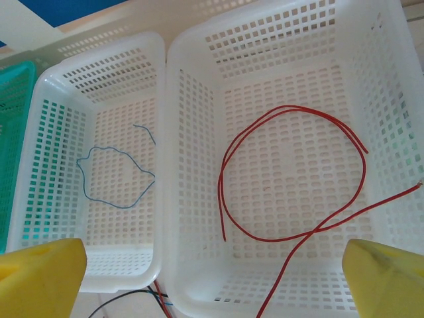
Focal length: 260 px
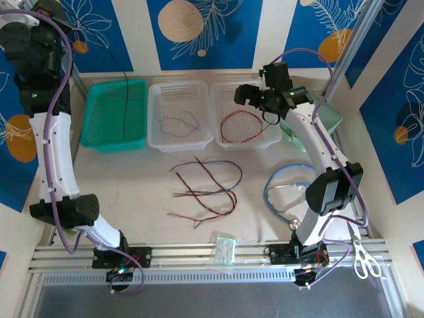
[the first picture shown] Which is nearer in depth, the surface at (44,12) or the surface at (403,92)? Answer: The surface at (403,92)
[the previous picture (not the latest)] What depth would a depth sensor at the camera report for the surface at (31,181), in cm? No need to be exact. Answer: 42 cm
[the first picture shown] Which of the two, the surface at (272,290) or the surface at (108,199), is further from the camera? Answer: The surface at (108,199)
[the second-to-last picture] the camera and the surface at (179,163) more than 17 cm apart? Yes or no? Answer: Yes
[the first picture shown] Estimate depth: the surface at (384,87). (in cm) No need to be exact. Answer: 27 cm
